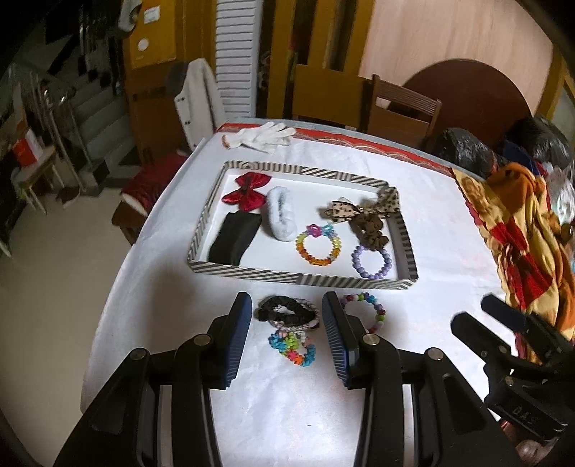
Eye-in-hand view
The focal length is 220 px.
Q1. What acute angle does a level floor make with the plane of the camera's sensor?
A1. 38°.

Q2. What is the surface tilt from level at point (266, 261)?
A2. 1°.

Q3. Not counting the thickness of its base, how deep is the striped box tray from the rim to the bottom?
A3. 0.033 meters.

